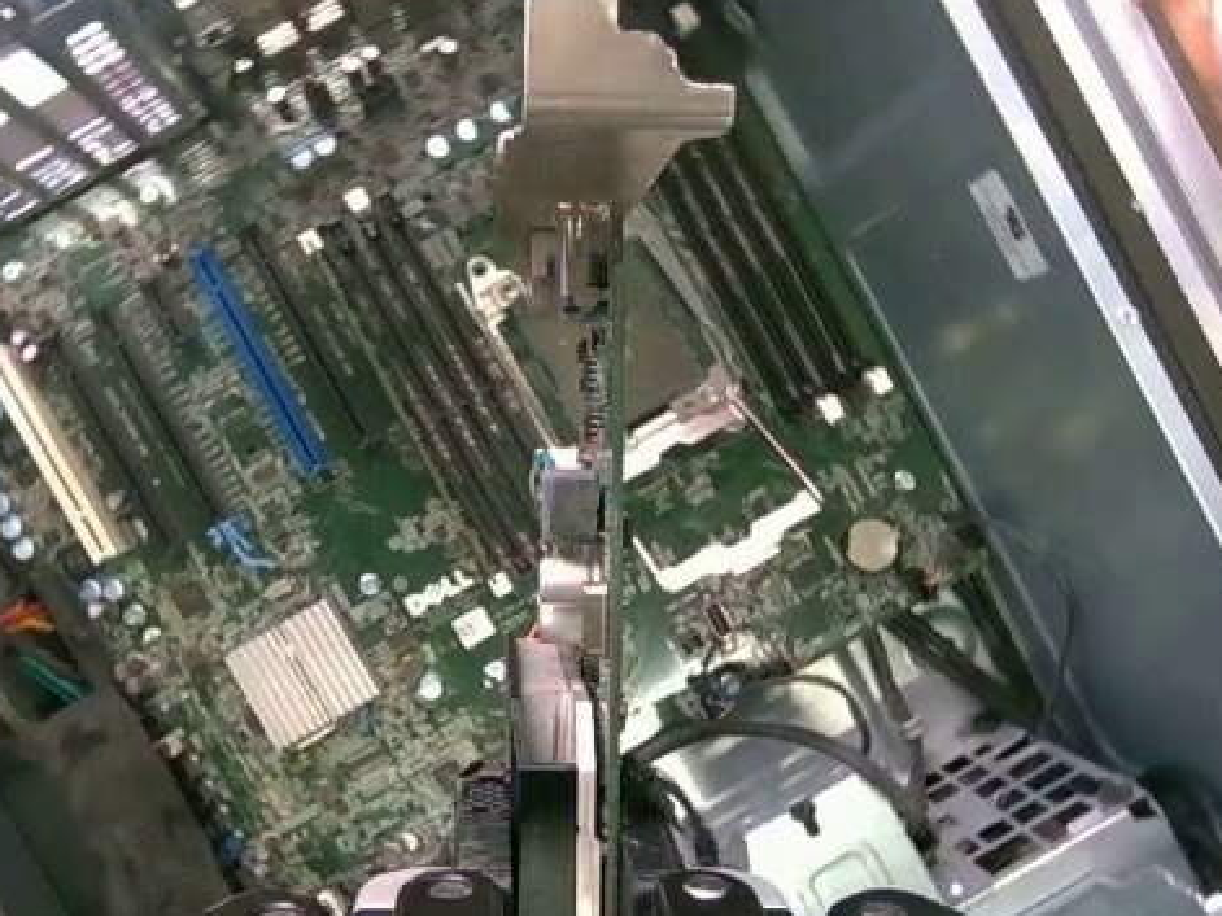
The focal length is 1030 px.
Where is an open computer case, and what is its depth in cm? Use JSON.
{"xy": [1137, 465], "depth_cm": 25.8}
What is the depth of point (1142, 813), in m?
0.320
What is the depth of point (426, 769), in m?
0.385
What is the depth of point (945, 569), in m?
0.386
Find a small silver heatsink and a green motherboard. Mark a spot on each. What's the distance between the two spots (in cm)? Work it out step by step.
Small silver heatsink: pixel (299, 668), depth ≈ 37.5 cm
Green motherboard: pixel (333, 515), depth ≈ 38.0 cm
Gap in the image plane ≈ 5.7 cm
Depth gap = 38.0 − 37.5 = 0.5 cm
Straight-line distance = √(gap in the image plane² + depth gap²) = √(5.7² + 0.5²) = 5.7 cm
